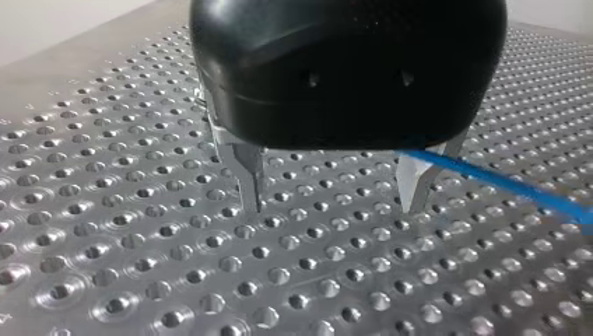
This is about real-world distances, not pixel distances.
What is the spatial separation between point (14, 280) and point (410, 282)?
0.483ft

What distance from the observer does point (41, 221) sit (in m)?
0.17

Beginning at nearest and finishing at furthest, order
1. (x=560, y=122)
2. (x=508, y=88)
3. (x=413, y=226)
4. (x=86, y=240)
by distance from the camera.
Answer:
(x=86, y=240) → (x=413, y=226) → (x=560, y=122) → (x=508, y=88)

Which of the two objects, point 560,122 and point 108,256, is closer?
point 108,256

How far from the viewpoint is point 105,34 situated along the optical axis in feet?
1.15

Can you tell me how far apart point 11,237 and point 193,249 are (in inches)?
2.67

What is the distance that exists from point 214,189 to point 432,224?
0.11m

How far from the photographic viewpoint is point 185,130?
245mm

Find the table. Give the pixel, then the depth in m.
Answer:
(126,231), 0.174 m

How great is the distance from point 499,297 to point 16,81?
29.3 centimetres

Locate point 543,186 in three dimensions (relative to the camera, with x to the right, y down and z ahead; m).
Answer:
(0.146, 0.003, 0.257)

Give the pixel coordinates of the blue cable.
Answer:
[506, 184]

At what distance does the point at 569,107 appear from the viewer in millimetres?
376

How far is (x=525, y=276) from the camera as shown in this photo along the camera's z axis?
18.9 centimetres

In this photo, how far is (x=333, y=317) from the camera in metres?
0.16

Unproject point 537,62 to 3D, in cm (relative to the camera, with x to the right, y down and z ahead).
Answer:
(26.6, -13.4, 48.1)

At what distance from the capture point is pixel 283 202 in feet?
0.68

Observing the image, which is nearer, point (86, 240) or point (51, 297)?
point (51, 297)

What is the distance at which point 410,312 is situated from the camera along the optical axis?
16.3 centimetres
